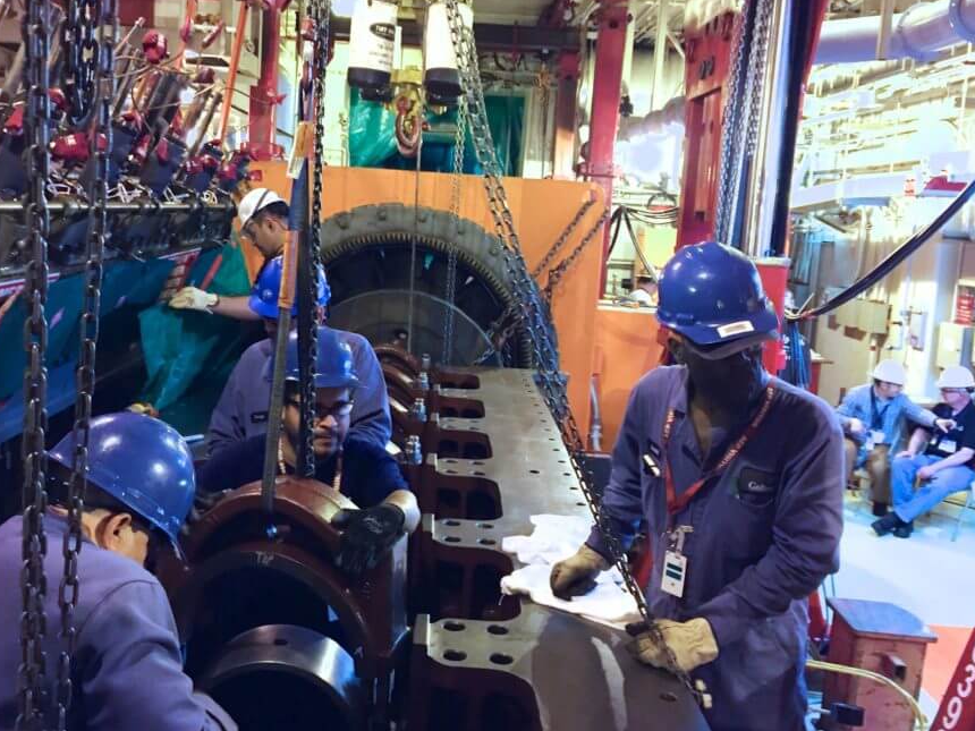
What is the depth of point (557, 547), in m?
2.230
